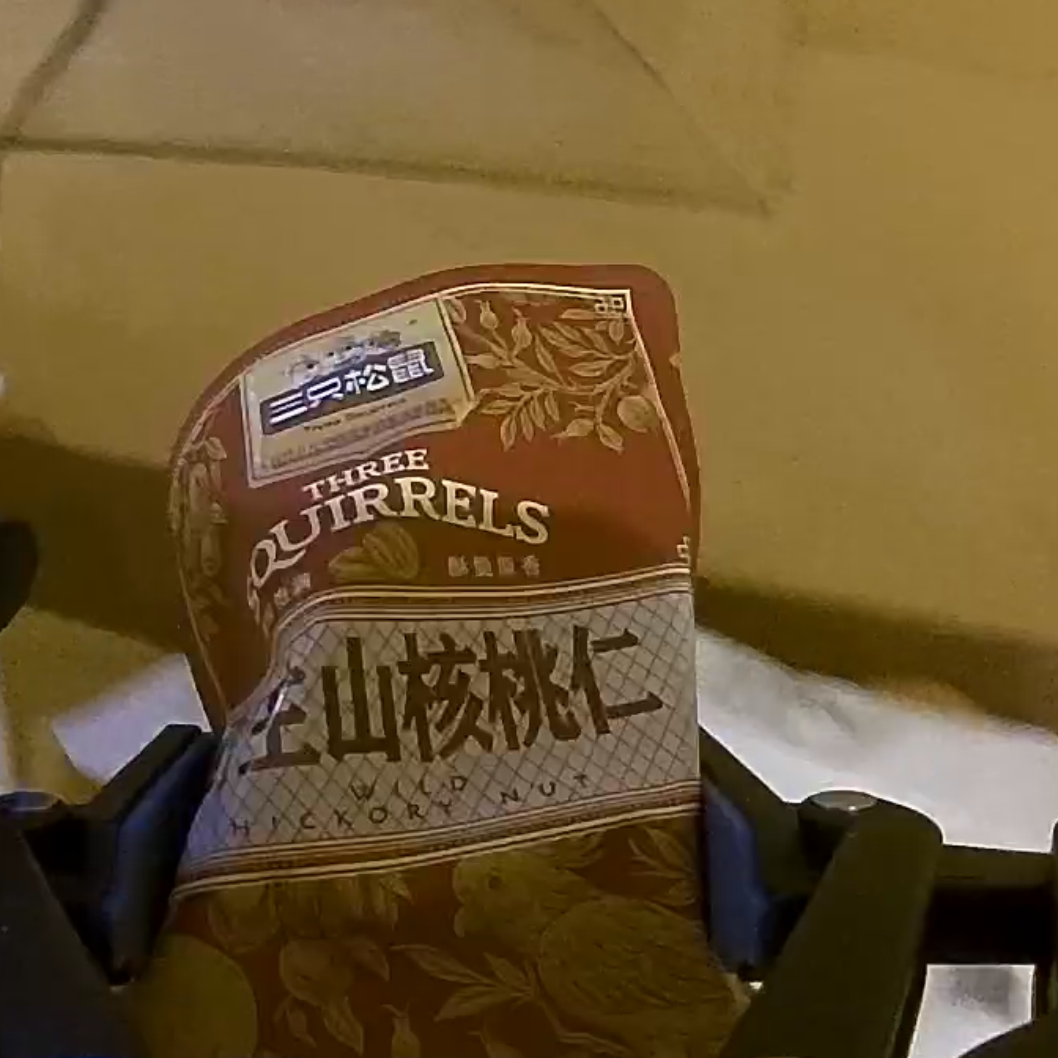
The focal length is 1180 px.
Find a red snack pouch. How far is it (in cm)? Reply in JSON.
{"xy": [435, 506], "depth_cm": 12.5}
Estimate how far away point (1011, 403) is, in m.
0.294
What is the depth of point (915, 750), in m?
0.264
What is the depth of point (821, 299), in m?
0.302
